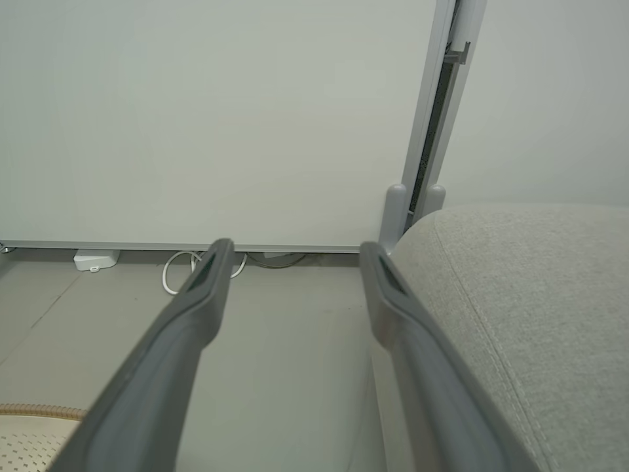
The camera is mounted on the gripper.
Of the two, pixel <158, 47> and pixel <61, 291>, which is closest to the camera?
pixel <158, 47>
Of the two, pixel <15, 285> and pixel <15, 160>, which is closest to the camera?
pixel <15, 160>
how far away is pixel <202, 148> from the camera in this shot
Report lengths in m. Number only.
0.612
Where along the depth axis is pixel <147, 311>, counting from the camera, in m? Number only.
0.667
i need the depth for pixel <348, 147>
Report lengths in m. Number only.
0.621
